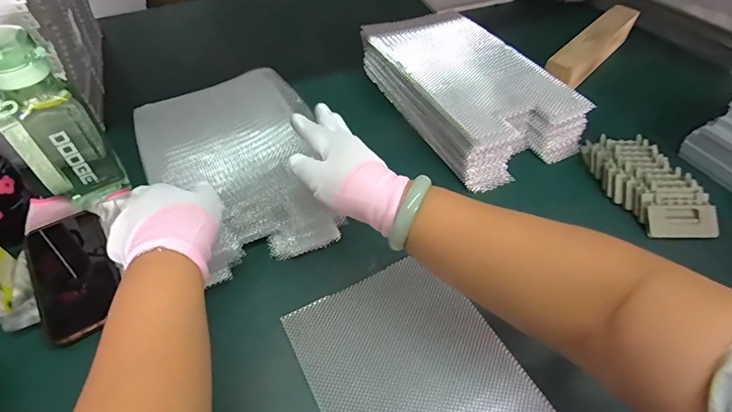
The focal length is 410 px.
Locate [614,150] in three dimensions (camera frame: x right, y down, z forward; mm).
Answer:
(344, -78, 575)

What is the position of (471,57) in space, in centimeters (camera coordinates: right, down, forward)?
(16.8, -23.7, 64.8)

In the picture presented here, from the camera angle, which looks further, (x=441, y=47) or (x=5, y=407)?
(x=441, y=47)

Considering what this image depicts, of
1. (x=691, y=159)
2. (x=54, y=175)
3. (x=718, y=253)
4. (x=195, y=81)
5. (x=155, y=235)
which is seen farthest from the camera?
(x=195, y=81)

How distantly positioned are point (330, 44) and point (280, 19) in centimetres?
14.4

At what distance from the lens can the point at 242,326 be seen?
0.435 metres

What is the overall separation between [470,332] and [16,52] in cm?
56.9

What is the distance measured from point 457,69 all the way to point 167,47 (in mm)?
682

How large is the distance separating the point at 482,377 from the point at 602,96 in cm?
61.8

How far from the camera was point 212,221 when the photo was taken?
346mm

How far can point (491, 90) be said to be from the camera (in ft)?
1.926

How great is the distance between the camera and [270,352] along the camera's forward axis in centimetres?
42.8

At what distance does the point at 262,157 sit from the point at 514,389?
0.366m

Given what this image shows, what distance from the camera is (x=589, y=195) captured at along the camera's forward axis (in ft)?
1.876

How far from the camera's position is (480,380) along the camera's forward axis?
1.412ft

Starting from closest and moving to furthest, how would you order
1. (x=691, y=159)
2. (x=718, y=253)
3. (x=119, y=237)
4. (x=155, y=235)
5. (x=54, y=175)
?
(x=155, y=235) < (x=119, y=237) < (x=54, y=175) < (x=718, y=253) < (x=691, y=159)

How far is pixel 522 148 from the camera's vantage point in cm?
62.7

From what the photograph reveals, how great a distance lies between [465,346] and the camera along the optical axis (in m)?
0.447

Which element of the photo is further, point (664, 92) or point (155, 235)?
point (664, 92)

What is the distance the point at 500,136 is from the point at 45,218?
596 millimetres

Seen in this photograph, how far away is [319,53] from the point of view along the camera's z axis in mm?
1002

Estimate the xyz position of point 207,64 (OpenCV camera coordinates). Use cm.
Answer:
(-38.9, -34.5, 96.5)

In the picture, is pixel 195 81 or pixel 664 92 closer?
pixel 664 92
